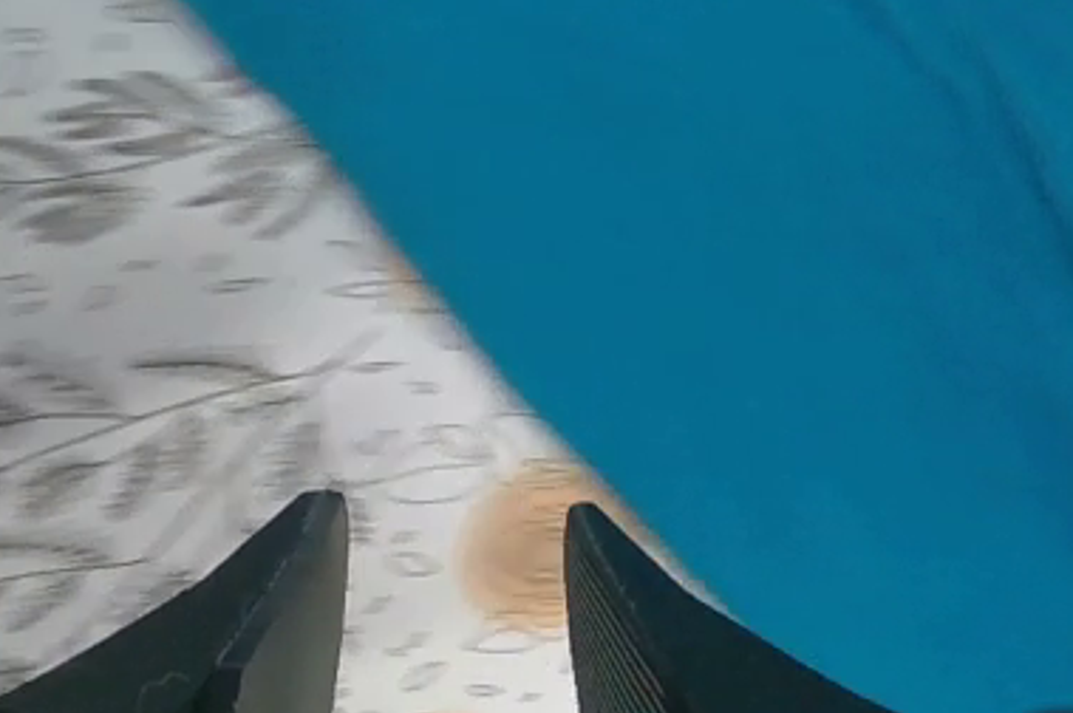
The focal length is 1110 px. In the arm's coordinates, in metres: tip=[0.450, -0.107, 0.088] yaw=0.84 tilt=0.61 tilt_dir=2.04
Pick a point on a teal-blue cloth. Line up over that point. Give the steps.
Teal-blue cloth: pixel (859, 86)
Where the gripper would land: (361, 371)
Offset right in the picture ≈ 0.098 m
Offset up in the picture ≈ 0.053 m
Picture right, in the arm's axes = (cos(yaw), sin(yaw)) = (cos(0.84), sin(0.84)) = (0.667, 0.745)
Picture up, in the arm's axes = (-sin(yaw), cos(yaw)) = (-0.745, 0.667)
Move = offset right · picture right + offset up · picture up = 0.098 · (0.667, 0.745) + 0.053 · (-0.745, 0.667) = (0.026, 0.108) m
New position = tip + move = (0.450, -0.107) + (0.026, 0.108) = (0.476, 0.001) m
Distance to move = √(0.026² + 0.108²) = 0.111 m
Lined up before moving (within 0.02 m)? 0.111 ≥ 0.02, so no
